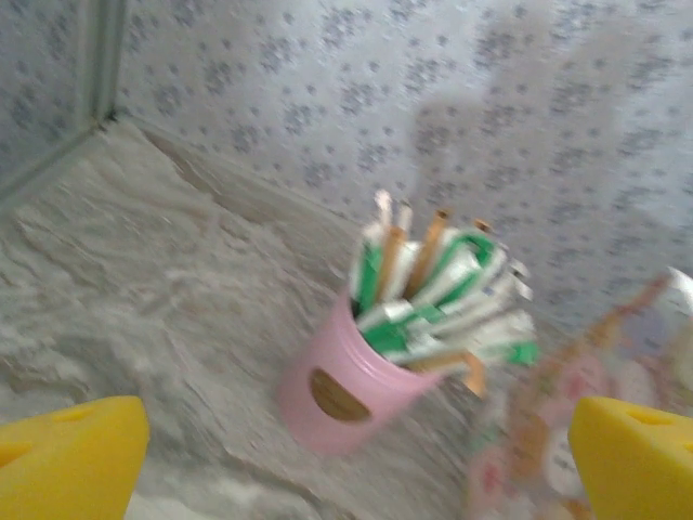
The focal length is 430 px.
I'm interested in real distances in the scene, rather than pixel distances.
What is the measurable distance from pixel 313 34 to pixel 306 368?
0.399 meters

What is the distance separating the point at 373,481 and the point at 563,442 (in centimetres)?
17.1

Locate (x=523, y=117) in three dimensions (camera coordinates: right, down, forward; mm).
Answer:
(223, -185, 548)

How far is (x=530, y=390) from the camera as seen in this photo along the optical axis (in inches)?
16.64

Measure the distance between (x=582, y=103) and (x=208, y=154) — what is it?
1.670ft

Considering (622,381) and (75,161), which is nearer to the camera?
(622,381)

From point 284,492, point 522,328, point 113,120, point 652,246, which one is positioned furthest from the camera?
point 652,246

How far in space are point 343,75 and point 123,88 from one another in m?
0.309

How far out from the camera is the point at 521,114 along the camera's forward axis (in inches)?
21.50

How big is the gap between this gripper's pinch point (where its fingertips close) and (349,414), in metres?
0.259

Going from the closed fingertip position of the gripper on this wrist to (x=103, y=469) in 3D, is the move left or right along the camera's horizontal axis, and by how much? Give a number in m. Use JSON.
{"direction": "left", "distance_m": 0.048}

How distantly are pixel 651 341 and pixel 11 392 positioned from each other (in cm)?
47.9

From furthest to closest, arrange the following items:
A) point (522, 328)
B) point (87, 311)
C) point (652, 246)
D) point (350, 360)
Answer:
point (652, 246) > point (87, 311) > point (350, 360) > point (522, 328)

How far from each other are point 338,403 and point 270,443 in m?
0.090

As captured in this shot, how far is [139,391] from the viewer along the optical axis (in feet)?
1.163

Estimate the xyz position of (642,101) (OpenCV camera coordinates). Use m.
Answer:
(0.359, -0.197, 0.519)

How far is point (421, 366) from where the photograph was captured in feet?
0.956

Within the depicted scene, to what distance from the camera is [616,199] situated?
1.985ft

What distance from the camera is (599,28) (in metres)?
0.476

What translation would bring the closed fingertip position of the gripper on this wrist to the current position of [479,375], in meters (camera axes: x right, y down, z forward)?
(0.072, 0.031, 0.153)

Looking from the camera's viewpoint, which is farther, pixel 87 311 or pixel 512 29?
pixel 512 29

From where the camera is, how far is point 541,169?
0.589 m

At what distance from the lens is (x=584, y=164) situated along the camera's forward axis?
1.896 feet

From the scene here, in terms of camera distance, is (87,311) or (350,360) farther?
(87,311)

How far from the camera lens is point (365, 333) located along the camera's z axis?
292 mm

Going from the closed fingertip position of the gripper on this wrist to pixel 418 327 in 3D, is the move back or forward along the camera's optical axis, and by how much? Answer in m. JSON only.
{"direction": "forward", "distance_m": 0.153}

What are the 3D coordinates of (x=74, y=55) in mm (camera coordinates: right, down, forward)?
(-337, -248, 509)
